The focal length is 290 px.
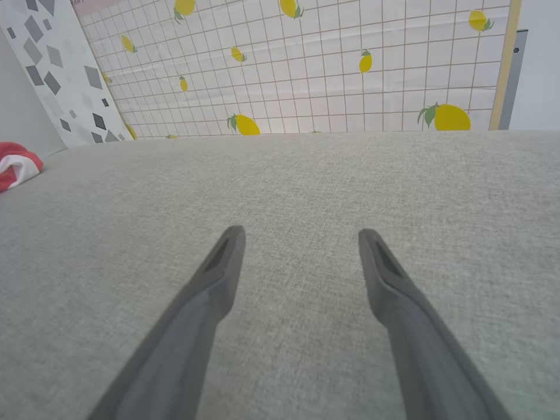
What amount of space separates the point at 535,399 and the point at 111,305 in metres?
0.170

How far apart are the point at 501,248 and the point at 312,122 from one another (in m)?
0.759

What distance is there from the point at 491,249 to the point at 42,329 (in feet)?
0.699

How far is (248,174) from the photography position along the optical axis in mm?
243

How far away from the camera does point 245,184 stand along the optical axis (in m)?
0.228

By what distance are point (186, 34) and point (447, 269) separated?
96.8 centimetres

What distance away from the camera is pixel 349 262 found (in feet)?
0.454

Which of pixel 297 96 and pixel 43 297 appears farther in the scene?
pixel 297 96

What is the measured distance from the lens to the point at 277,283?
136 millimetres

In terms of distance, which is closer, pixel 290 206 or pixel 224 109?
pixel 290 206

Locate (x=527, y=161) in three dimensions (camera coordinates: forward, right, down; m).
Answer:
(0.185, 0.166, -0.033)

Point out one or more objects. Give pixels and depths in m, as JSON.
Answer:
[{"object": "white wall panel", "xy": [326, 65], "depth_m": 0.727}]

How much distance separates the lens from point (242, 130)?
95.9 centimetres

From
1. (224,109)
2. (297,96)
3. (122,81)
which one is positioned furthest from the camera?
(122,81)

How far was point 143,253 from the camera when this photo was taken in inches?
6.80

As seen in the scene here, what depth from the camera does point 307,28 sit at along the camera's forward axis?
2.291ft

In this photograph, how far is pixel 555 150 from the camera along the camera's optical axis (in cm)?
19.3

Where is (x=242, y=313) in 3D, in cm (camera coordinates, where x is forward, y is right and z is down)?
(12.6, -1.6, 4.5)
